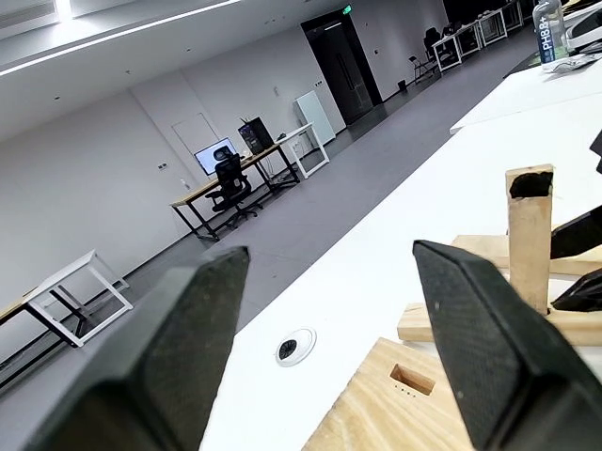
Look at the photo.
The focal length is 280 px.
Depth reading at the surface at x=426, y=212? 48.6 cm
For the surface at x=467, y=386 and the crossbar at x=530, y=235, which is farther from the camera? The crossbar at x=530, y=235
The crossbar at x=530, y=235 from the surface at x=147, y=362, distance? 21.2 cm
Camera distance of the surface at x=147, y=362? 5.4 cm
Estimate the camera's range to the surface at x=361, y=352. 31.2 cm
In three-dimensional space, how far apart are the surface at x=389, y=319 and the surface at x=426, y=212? 23.4 cm
